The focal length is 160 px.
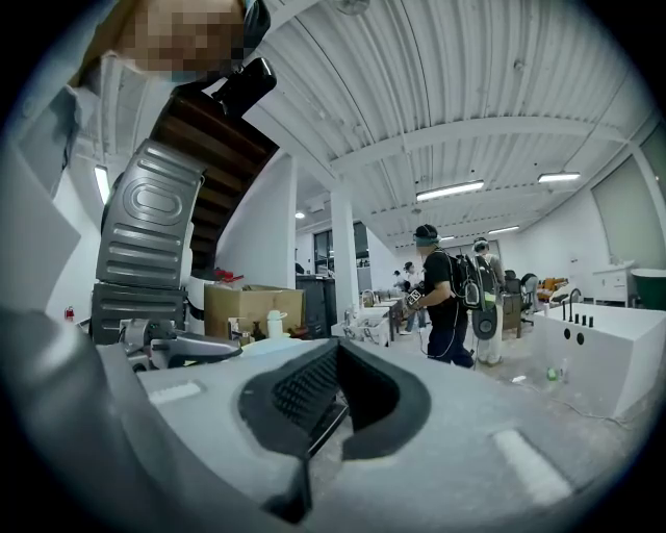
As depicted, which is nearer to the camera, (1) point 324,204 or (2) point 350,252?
(2) point 350,252

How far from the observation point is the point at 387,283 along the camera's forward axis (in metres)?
4.795

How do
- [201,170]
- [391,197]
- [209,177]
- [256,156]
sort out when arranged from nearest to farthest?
[201,170]
[209,177]
[256,156]
[391,197]

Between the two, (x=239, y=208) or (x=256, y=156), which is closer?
(x=256, y=156)

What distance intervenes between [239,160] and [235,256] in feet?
4.148

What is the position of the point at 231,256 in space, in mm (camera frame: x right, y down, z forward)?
(-1538, -93, 2070)

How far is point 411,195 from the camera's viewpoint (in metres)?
2.999

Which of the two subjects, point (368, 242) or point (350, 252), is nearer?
point (350, 252)

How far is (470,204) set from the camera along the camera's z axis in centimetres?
307.7

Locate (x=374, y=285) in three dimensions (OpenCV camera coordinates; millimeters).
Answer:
(1247, 745, 5008)

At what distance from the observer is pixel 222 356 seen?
0.133 meters

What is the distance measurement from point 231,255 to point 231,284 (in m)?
1.388

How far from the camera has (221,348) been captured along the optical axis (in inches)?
5.46

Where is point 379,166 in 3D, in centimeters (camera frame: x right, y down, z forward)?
(69.4, -154.8, 223.3)

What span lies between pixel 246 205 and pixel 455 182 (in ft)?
12.325

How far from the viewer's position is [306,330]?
109.1cm

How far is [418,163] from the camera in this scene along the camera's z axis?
6.967ft

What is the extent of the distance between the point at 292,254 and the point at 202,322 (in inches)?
41.83

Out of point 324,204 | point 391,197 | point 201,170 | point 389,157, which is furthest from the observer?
point 324,204

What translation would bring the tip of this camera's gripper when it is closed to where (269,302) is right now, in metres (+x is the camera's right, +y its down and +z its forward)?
(-0.420, 0.200, 0.837)

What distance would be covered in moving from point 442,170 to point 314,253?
403.3cm

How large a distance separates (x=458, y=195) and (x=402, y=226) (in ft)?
6.164

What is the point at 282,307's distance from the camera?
104.4 cm

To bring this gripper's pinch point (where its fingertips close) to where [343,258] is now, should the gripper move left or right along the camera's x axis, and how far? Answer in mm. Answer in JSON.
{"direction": "right", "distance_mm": 119}

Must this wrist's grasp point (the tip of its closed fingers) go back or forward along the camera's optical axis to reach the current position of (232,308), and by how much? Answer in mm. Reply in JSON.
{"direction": "forward", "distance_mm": 680}

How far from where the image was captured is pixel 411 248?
195.20 inches

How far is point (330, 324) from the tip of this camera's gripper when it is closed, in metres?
2.191
